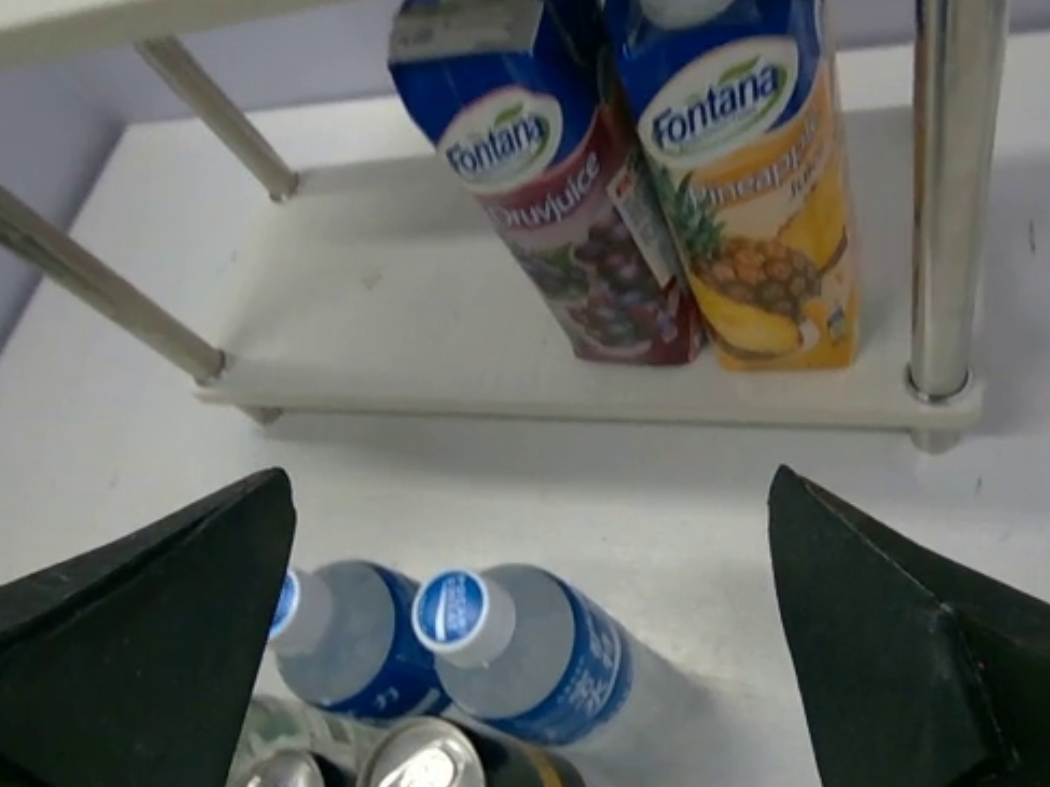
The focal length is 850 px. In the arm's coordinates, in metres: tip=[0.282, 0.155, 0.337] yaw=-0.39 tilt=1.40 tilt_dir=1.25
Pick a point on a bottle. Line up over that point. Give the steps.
Bottle: at (350, 654)
Spot straight below the gripper: (792, 733)
Offset right in the picture ≈ -0.143 m
Offset up in the picture ≈ 0.013 m
Picture right, in the arm's axes = (cos(yaw), sin(yaw)) = (cos(-0.39), sin(-0.39)) = (0.925, -0.380)
Picture up, in the arm's axes = (-sin(yaw), cos(yaw)) = (0.380, 0.925)
Move = offset right × picture right + offset up × picture up = -0.143 × (0.925, -0.380) + 0.013 × (0.380, 0.925) = (-0.127, 0.066) m
Goal = tip + move = (0.282, 0.155) + (-0.127, 0.066) = (0.155, 0.221) m
Distance to move = √((-0.127)² + 0.066²) = 0.143 m
Lined up before the move (within 0.02 m)? 0.143 ≥ 0.02, so no
